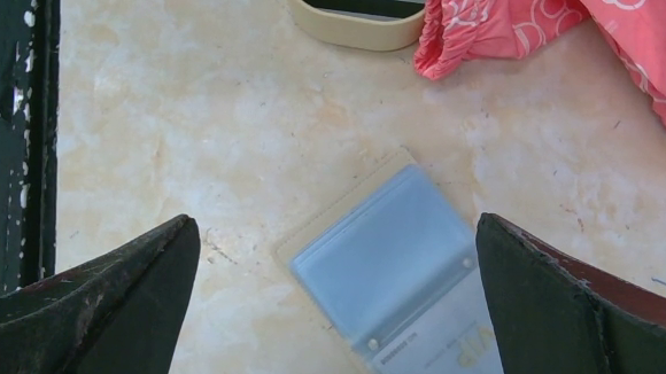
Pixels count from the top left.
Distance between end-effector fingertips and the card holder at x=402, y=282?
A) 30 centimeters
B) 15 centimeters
B)
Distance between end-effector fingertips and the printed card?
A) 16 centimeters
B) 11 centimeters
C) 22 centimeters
A)
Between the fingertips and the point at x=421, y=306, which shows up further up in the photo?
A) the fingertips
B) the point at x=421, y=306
A)
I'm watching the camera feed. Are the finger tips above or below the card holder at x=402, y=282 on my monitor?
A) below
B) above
B)
